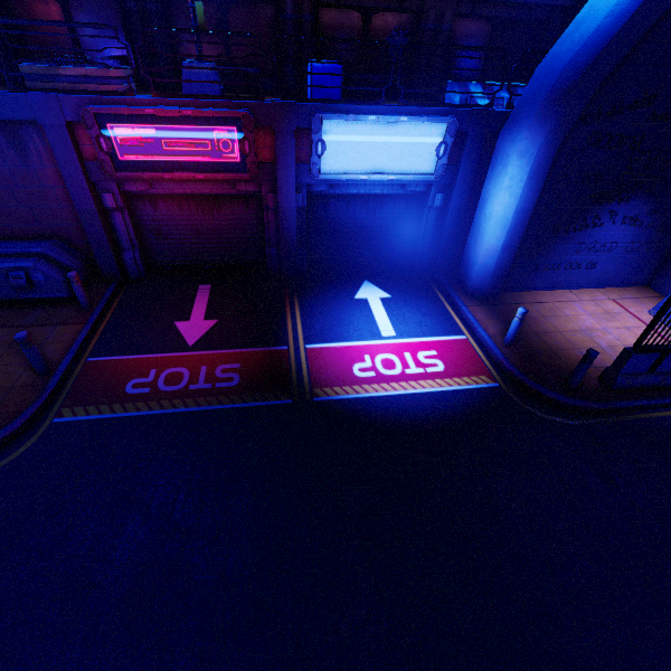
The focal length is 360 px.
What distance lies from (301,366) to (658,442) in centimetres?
760

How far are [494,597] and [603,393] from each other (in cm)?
538

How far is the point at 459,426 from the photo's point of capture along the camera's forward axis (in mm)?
7396

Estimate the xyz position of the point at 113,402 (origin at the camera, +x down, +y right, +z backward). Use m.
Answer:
(1.39, -4.63, -7.40)

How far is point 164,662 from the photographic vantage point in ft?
14.3

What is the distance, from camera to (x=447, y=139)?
31.0ft

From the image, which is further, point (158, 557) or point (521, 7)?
point (521, 7)

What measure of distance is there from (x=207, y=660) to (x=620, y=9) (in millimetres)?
12932

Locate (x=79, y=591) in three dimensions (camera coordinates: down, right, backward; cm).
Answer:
(351, -351, -487)

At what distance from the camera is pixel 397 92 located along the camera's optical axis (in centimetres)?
1426

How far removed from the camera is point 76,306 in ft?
31.4

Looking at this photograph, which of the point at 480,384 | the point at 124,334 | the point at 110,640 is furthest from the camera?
the point at 124,334

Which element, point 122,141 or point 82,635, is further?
point 122,141

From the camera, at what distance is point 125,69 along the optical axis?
8468 millimetres

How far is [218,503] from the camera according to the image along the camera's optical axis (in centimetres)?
589

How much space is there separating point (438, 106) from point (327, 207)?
4022 millimetres

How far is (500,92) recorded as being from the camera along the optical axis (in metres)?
10.1

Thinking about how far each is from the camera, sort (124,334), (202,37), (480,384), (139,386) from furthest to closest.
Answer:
(202,37) > (124,334) > (480,384) > (139,386)

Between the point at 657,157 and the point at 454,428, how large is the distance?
8.92m

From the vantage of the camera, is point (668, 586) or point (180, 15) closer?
point (668, 586)

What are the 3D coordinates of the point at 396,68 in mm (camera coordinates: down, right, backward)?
(-10377, 2367, -13953)

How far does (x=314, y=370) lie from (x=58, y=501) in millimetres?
5171

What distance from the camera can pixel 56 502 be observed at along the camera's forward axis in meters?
5.76
